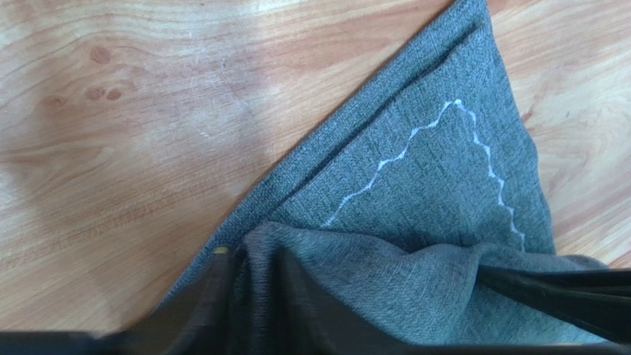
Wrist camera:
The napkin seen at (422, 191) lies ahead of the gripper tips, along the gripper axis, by 4.2 centimetres.
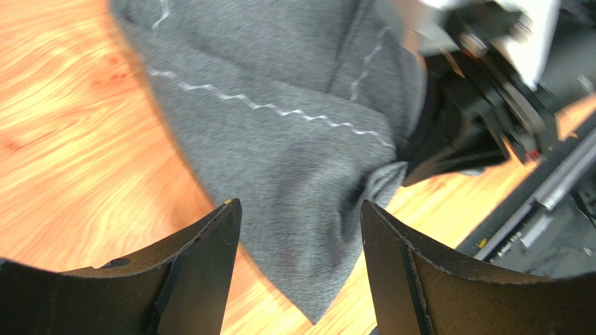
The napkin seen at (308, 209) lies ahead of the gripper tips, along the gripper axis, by 3.6 centimetres.
